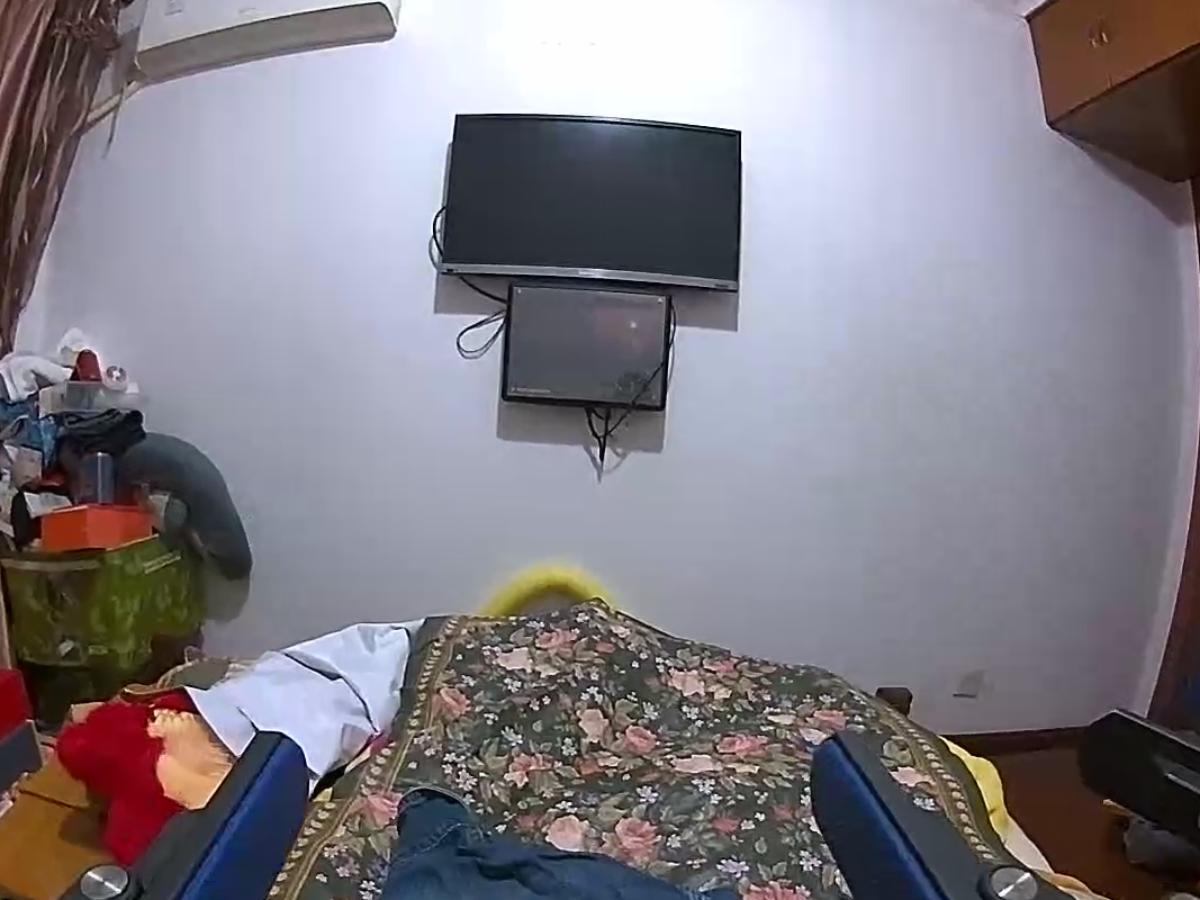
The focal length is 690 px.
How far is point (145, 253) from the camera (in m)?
1.669
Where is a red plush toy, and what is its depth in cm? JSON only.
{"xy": [131, 763], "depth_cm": 61.3}
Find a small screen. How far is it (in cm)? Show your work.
Pixel: (586, 347)
Opposite edges: (506, 340), (669, 351)
Size in pixels = sqrt((669 - 506)**2 + (351 - 340)**2) = 163 px
Actual size ~ 39.8 cm
Distance = focal length * actual size / size in pixels = 690 * 39.8 / 163 = 168.5 cm
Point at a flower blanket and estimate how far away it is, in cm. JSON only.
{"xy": [670, 707], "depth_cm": 96.5}
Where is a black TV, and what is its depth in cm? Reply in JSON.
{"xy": [594, 200], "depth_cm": 157.2}
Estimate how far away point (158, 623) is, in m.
1.552
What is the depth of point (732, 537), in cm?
180.1
